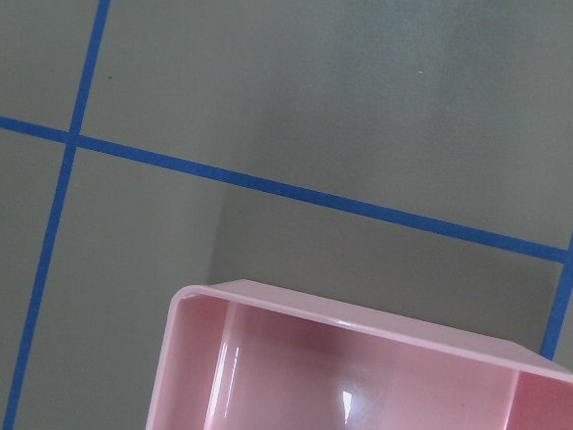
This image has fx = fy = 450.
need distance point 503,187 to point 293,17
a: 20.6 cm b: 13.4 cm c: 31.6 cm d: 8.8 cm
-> a
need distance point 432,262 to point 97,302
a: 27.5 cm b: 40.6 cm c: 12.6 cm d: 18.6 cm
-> a
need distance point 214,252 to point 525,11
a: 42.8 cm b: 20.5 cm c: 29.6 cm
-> c
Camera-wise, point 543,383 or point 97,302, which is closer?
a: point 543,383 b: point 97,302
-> a
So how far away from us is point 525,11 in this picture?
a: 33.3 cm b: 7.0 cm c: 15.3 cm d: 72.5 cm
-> a
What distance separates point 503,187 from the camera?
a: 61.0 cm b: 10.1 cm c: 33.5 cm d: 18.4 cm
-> c
